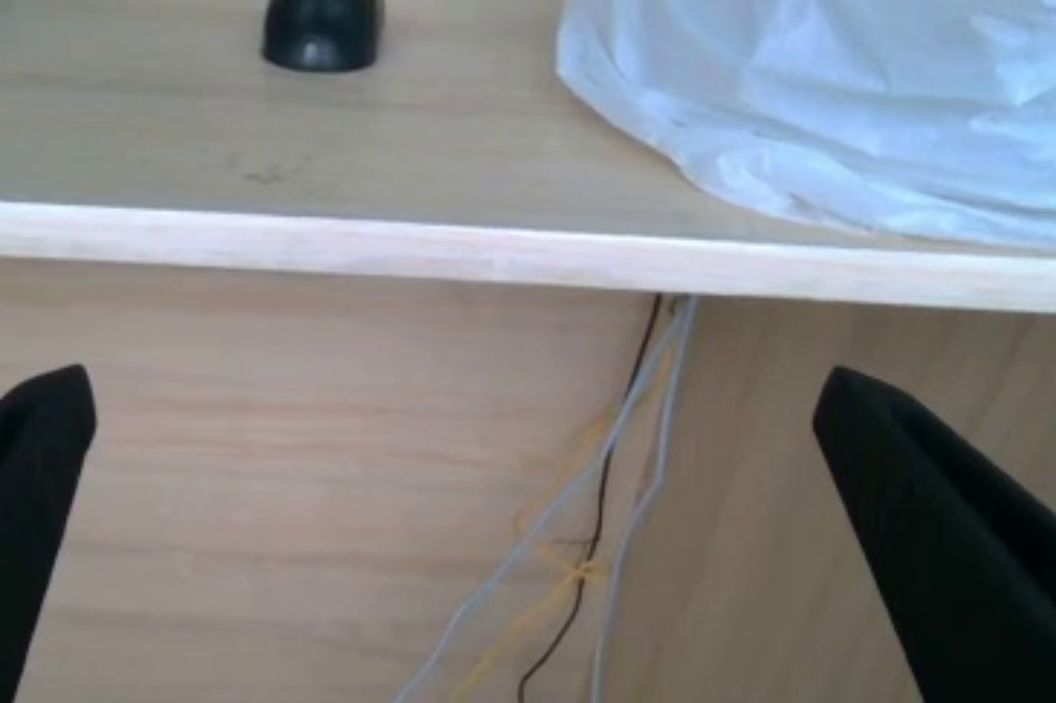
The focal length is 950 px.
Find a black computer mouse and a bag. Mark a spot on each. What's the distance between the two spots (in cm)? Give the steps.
Black computer mouse: pixel (325, 1), depth ≈ 41.1 cm
Bag: pixel (982, 67), depth ≈ 25.9 cm
Difference across the image ≈ 21.1 cm
Depth difference = 41.1 - 25.9 = 15.2 cm
Total distance = sqrt(difference across the image^2 + depth difference^2) = sqrt(21.1^2 + 15.2^2) = 26.0 cm
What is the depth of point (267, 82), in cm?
39.6
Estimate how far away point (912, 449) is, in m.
0.113
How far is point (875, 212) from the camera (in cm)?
29.5
